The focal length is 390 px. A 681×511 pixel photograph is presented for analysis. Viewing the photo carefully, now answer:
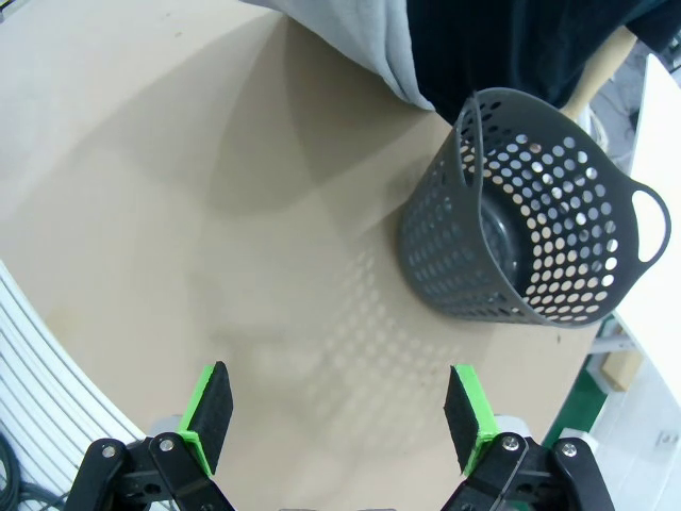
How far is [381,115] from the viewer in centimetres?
51.8

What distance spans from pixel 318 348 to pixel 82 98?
473 mm

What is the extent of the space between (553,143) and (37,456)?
70.9 cm

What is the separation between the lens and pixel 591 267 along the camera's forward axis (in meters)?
0.391

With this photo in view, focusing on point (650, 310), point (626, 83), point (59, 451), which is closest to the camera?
point (59, 451)

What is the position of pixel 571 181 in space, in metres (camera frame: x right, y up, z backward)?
(0.277, 0.101, -0.395)

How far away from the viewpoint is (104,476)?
70 mm

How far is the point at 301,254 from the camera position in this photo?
1.470ft

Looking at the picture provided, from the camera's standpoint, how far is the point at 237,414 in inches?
15.46

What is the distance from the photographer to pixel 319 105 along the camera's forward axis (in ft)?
1.634

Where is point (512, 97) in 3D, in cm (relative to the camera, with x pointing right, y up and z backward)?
(17.0, 16.7, -33.0)

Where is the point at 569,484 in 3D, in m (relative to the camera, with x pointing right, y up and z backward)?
(0.055, -0.052, -0.070)

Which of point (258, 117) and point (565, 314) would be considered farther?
point (258, 117)

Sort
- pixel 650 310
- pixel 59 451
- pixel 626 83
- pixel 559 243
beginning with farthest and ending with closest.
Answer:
pixel 626 83, pixel 650 310, pixel 559 243, pixel 59 451

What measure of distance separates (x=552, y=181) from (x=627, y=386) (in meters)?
1.389

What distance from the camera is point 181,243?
41.7cm

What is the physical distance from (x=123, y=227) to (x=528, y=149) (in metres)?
0.484

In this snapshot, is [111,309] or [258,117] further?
[258,117]

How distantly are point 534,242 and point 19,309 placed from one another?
680 millimetres

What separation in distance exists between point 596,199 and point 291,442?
45.0 centimetres

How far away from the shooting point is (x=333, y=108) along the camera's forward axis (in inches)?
19.79

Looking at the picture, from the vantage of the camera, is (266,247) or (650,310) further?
(650,310)

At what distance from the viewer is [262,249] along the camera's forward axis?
0.438 metres
